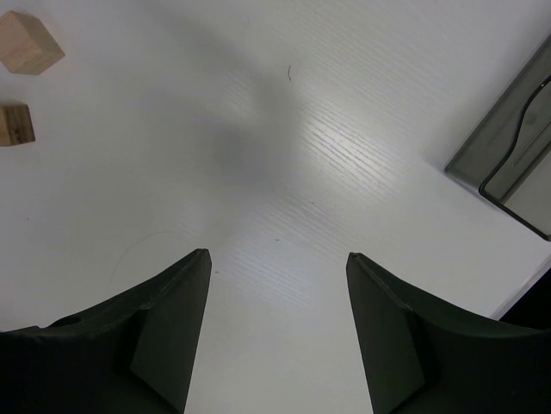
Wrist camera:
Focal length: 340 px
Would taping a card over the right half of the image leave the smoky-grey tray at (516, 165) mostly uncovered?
no

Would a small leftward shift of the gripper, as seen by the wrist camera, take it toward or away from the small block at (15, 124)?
toward

